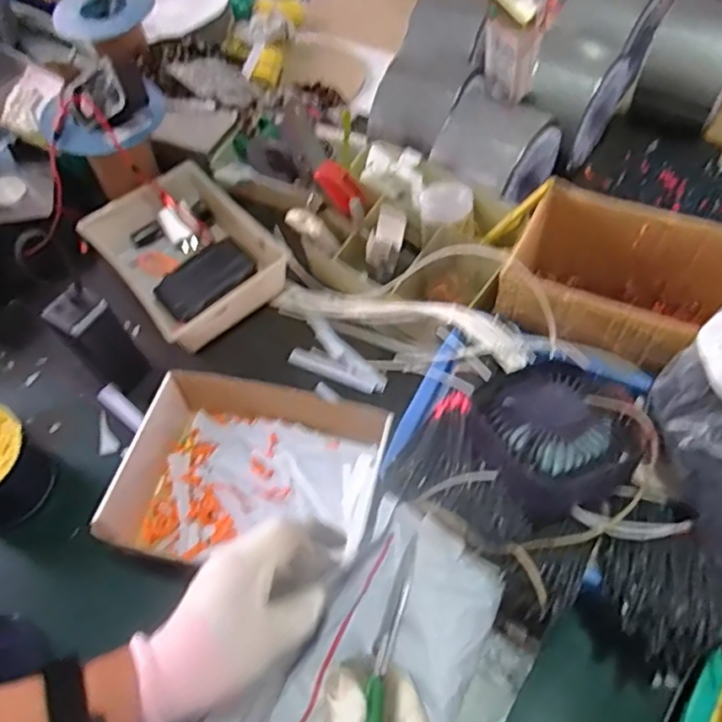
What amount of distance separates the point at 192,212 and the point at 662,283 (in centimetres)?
60.8

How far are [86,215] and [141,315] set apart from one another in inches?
6.07

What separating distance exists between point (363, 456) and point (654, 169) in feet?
1.97

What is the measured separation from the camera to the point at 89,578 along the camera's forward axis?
23.81 inches

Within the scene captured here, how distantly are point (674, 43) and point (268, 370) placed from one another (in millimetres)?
685

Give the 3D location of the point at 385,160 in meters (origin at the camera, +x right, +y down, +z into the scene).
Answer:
(0.030, -0.245, 0.739)

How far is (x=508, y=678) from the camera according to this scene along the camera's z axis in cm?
52.6

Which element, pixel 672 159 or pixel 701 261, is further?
pixel 672 159

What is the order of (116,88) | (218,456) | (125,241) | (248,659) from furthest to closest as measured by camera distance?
(125,241), (116,88), (218,456), (248,659)

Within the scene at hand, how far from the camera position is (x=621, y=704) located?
508 millimetres

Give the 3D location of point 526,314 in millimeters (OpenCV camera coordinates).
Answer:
(166, -47, 602)

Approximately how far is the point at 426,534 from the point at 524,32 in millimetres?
509

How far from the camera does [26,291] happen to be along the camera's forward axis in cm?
80.7

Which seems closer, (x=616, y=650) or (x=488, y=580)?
(x=488, y=580)

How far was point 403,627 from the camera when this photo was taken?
1.383ft

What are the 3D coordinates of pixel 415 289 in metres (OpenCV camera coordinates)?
(0.062, -0.081, 0.690)

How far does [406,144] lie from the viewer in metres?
0.75

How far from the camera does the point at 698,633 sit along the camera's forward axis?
1.400 feet

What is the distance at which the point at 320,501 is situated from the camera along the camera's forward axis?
0.61 m

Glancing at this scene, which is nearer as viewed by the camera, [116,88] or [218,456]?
[218,456]

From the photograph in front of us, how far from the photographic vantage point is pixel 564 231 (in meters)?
0.68

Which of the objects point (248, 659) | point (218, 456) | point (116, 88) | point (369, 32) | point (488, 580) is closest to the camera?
point (248, 659)

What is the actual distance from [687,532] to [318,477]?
1.105 feet
